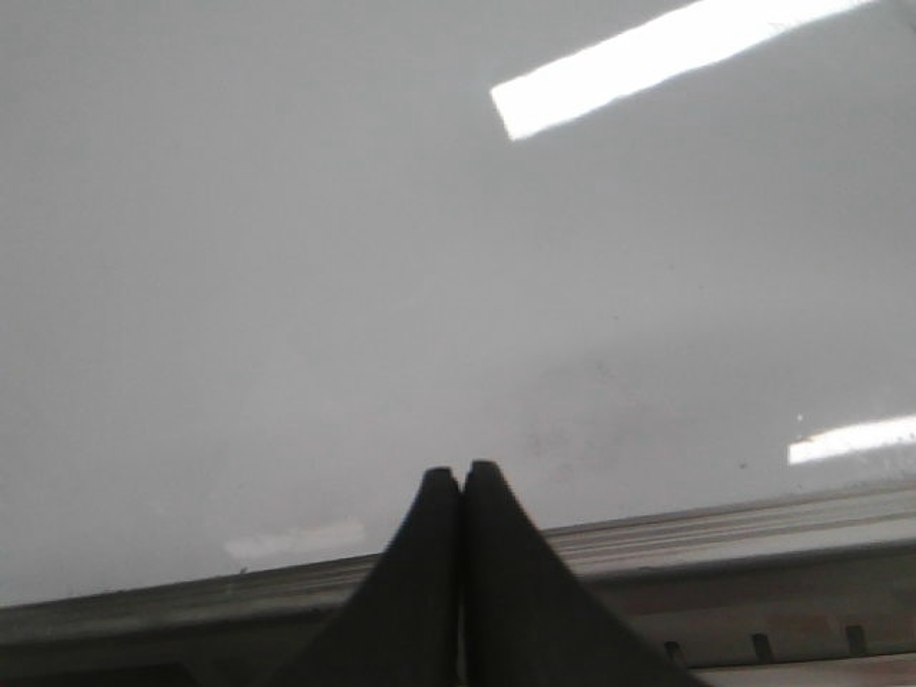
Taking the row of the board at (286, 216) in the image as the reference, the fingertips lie below it.
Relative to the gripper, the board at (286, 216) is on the left.
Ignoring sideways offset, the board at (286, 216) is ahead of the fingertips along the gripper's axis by 0.220 m.
